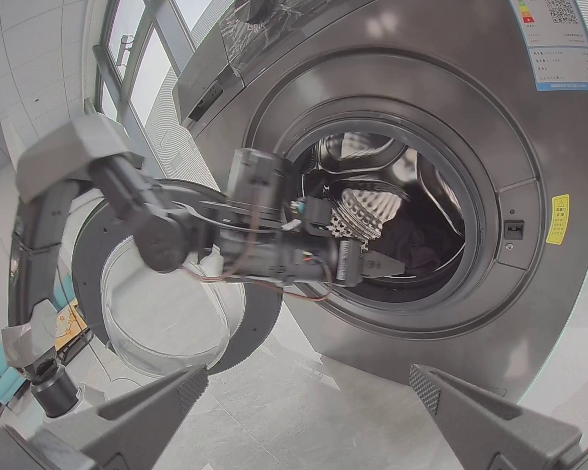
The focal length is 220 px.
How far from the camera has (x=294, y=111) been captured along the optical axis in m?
0.272

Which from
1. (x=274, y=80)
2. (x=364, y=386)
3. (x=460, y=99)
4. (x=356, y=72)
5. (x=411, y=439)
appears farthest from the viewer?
(x=364, y=386)

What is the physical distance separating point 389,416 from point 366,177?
628 millimetres

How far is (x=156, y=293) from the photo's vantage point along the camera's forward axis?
15.18 inches

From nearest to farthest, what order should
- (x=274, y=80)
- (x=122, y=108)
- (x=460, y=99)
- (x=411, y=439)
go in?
1. (x=460, y=99)
2. (x=274, y=80)
3. (x=411, y=439)
4. (x=122, y=108)

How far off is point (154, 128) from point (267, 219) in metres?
2.397

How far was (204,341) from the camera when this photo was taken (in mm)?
441

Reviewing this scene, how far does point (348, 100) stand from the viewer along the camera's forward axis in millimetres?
225

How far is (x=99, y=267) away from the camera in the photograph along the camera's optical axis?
1.131 feet

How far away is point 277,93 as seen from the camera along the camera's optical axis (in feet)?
0.867

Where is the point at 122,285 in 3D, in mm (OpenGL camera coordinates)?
(-340, -93, -365)

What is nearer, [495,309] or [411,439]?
[495,309]

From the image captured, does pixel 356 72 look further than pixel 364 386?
No

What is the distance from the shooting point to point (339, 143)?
0.570 metres

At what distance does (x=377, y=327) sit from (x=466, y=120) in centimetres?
38.0

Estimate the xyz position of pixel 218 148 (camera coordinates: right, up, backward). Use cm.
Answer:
(-14.4, 16.5, -39.8)

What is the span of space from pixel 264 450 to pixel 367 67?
0.821 meters

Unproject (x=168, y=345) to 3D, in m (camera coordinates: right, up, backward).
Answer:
(-0.289, -0.244, -0.425)

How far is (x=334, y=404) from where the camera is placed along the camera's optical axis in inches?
19.75

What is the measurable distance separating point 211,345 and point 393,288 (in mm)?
415

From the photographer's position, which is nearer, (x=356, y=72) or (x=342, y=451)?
(x=356, y=72)

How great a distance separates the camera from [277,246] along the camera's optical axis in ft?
0.733

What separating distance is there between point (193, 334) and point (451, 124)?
554mm
